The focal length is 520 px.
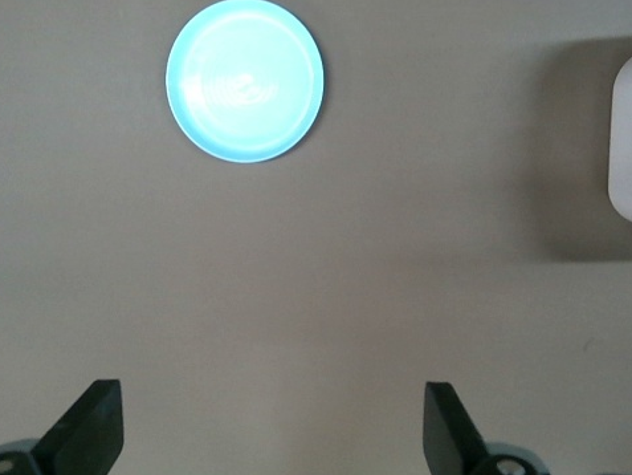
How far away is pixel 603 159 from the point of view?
0.597 m

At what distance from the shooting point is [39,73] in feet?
2.011

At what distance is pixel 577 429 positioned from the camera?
670mm

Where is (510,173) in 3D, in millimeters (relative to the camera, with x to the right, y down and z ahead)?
(229, -76, 606)

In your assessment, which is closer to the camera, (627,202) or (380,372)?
(627,202)

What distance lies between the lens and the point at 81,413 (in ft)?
0.423

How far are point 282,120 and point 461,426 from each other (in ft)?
1.689

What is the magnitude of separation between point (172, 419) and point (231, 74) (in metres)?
0.462

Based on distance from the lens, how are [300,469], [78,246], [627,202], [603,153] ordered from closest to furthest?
[627,202] < [603,153] < [78,246] < [300,469]

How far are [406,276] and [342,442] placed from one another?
243 millimetres

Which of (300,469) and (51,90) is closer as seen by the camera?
(51,90)

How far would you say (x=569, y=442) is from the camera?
67.5cm

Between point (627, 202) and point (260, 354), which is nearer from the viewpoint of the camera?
point (627, 202)

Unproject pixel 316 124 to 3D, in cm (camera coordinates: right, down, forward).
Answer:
(0.0, -13.5, 60.7)

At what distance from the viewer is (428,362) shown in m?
0.663

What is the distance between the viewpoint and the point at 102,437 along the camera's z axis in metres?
0.138

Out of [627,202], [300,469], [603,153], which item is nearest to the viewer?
[627,202]

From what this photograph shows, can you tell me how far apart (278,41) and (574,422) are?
1.966 feet

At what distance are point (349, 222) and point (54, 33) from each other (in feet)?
1.391

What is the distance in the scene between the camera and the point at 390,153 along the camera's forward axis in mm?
609

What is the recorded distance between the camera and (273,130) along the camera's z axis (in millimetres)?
605

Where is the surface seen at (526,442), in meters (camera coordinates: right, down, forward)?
(0.273, 0.265, 0.678)
